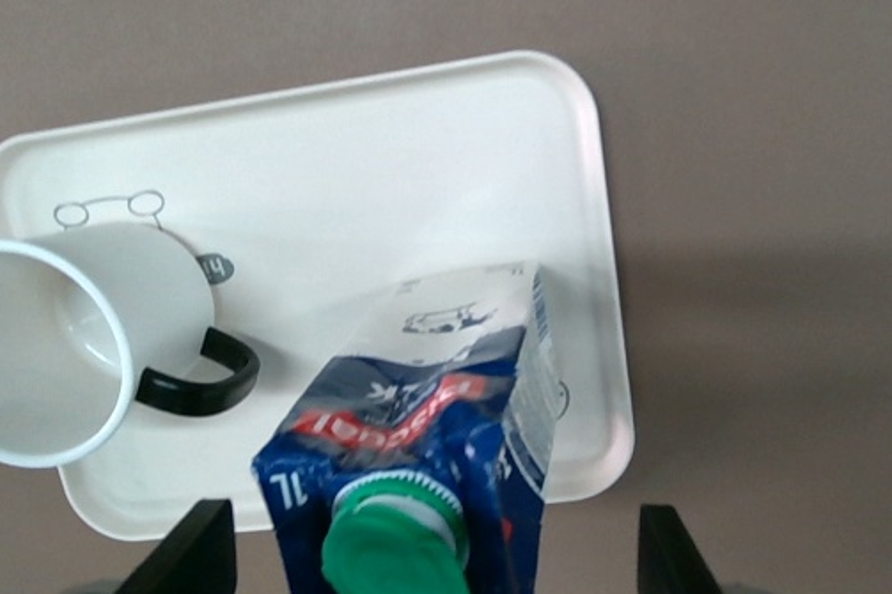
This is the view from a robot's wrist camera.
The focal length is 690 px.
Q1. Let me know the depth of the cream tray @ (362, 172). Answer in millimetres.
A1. It's about 332 millimeters away.

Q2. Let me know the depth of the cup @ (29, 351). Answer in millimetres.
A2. It's about 326 millimeters away.

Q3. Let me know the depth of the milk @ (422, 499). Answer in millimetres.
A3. It's about 149 millimeters away.

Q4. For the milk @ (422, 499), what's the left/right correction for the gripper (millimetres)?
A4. About 4 millimeters to the left.

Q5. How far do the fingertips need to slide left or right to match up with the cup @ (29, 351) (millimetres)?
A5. Estimate: 208 millimeters to the left.

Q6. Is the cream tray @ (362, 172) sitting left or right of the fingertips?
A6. I'm going with left.

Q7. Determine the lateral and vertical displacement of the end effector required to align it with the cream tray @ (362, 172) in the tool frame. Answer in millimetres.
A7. Shift 48 millimeters to the left and 88 millimeters up.

